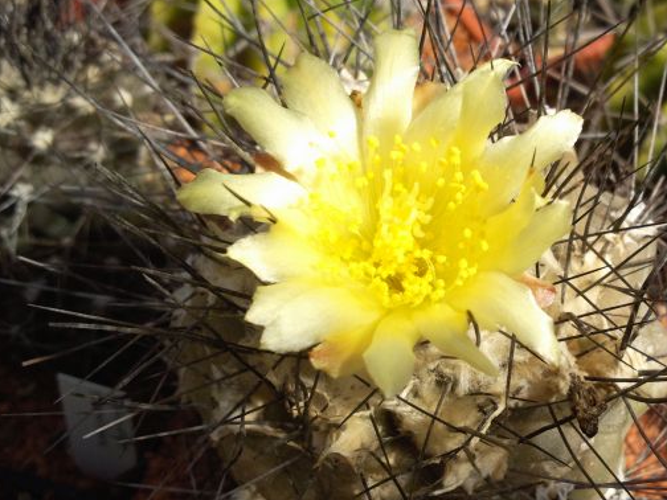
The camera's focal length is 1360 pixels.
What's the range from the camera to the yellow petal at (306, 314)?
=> I'd estimate 16.1 cm.
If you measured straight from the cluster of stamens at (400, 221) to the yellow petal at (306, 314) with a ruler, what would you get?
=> Roughly 2.2 cm.
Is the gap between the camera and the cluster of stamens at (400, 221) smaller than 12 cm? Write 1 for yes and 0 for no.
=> 0
